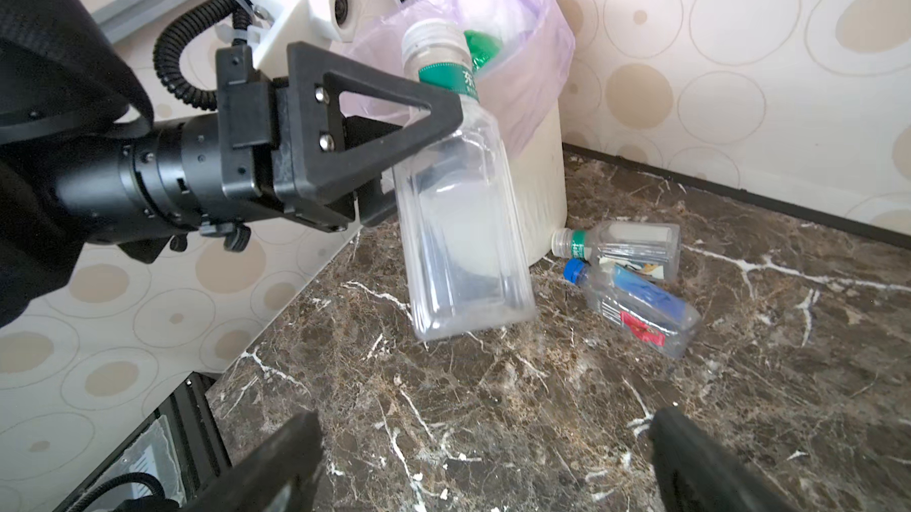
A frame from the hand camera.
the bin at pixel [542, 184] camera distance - 427 mm
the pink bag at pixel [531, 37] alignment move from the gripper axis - right 44 mm, up 96 mm
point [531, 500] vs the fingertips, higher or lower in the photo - lower
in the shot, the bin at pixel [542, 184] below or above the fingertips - above
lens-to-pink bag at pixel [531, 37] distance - 303 mm
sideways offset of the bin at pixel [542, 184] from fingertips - right 76 mm
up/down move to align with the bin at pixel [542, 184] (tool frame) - down 55 mm
